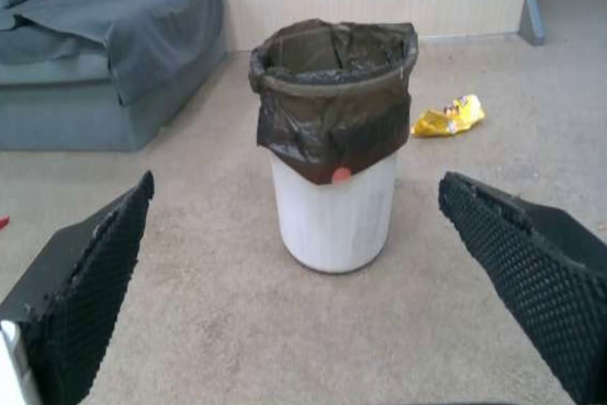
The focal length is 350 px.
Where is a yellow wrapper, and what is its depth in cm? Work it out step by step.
Pixel: (463, 114)
Edges: (443, 109), (452, 134)
Size in the image = sqrt((452 - 443)**2 + (134 - 109)**2) = 27 px
Physical size ~ 6.3 cm
Depth = focal length * physical size / size in the image = 350 * 6.3 / 27 = 81.7 cm
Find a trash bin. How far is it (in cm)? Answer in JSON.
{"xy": [323, 185], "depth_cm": 48.4}
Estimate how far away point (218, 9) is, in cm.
142.8
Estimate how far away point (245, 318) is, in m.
0.514
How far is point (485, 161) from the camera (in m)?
0.747
